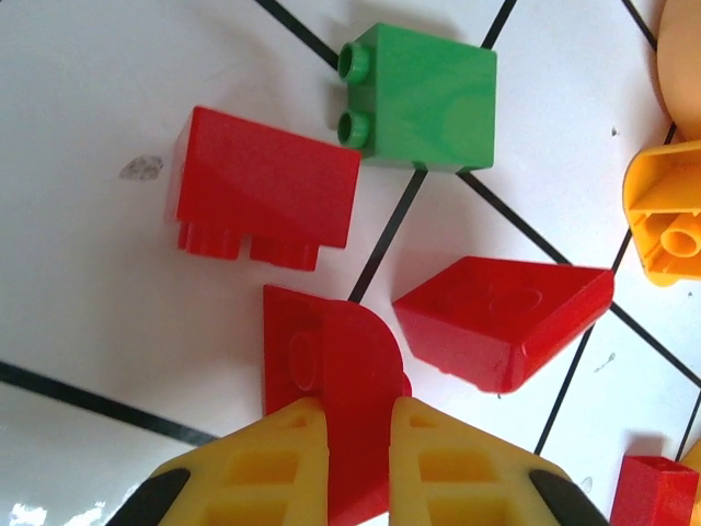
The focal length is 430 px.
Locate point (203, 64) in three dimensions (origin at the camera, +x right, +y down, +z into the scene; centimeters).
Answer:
(-3.3, -4.6, 9.9)

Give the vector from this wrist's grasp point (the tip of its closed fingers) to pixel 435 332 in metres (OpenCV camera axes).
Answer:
(0.021, -0.017, 0.019)

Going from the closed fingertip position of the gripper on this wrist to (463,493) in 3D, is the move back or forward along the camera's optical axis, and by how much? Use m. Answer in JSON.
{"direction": "back", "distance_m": 0.035}

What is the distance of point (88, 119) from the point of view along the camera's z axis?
0.294ft

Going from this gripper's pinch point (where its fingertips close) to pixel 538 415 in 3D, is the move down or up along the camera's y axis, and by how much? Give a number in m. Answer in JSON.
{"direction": "down", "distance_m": 0.022}

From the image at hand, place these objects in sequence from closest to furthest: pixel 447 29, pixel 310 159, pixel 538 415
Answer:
1. pixel 310 159
2. pixel 447 29
3. pixel 538 415

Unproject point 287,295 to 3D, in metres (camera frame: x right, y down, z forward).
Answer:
(-0.014, 0.007, 0.101)

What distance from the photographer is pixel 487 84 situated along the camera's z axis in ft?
0.382

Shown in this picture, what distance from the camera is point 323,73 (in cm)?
11.2

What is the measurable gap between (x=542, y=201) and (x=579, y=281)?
0.063 metres

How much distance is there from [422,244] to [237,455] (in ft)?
0.266

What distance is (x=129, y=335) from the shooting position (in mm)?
96

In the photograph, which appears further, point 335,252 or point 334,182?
point 335,252

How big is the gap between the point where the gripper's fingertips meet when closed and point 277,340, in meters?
0.027

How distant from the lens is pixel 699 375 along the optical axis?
0.694 feet

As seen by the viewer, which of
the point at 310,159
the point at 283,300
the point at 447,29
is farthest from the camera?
the point at 447,29

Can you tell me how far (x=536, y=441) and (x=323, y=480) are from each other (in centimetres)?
12.6

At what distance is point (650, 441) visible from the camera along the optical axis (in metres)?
0.196

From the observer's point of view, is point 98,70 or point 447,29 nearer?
point 98,70

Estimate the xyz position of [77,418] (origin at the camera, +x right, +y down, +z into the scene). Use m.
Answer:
(-0.059, 0.033, 0.093)

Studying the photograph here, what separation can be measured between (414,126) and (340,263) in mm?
40

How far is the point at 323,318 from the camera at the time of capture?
8.5cm

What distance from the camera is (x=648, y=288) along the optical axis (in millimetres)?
185

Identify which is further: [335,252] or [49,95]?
[335,252]

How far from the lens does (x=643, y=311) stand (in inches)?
7.29

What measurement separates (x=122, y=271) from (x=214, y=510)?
58 millimetres

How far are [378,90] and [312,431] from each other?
0.251 ft
